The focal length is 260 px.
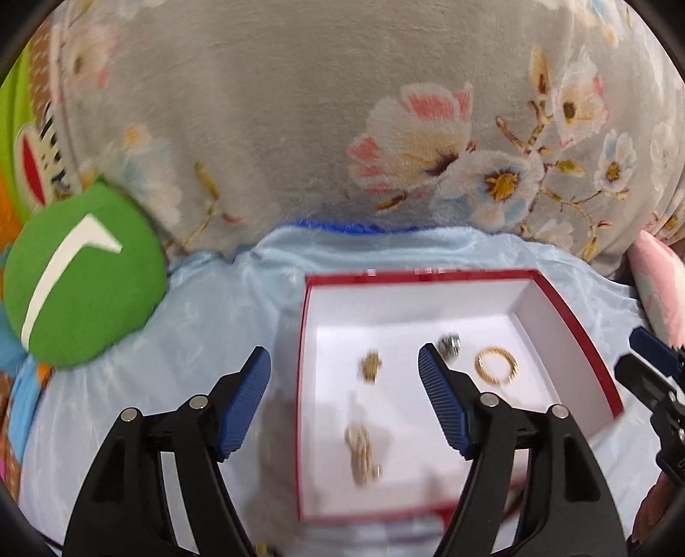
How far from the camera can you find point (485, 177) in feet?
1.180

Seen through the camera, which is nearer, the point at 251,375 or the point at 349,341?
the point at 251,375

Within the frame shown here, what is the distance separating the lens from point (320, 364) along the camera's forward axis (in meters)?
0.301

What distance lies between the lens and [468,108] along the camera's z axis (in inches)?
10.81

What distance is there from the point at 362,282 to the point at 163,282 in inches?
13.65

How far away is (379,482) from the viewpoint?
7.48 inches

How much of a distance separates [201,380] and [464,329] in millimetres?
352

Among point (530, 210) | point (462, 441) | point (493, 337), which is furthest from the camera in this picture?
point (530, 210)

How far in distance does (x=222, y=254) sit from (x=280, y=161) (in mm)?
212

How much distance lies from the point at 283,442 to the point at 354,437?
71 mm

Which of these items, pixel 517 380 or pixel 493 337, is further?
pixel 493 337

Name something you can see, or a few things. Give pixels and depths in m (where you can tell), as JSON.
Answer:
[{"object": "gold bangle", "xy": [497, 365]}, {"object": "green cushion", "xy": [81, 279]}, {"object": "light blue cloth", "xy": [206, 326], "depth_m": 0.326}, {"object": "red box", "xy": [570, 321]}, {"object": "pale gold chain", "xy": [362, 450]}, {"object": "small gold ring", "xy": [370, 365]}]

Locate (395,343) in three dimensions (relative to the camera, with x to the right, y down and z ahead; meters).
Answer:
(0.068, 0.084, 0.325)

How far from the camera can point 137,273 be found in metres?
0.330

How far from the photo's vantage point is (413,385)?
0.276 metres

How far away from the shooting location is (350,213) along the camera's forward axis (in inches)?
16.54

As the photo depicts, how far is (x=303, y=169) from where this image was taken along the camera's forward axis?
1.166 feet

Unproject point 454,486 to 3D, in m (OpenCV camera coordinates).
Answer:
(0.108, 0.202, 0.179)
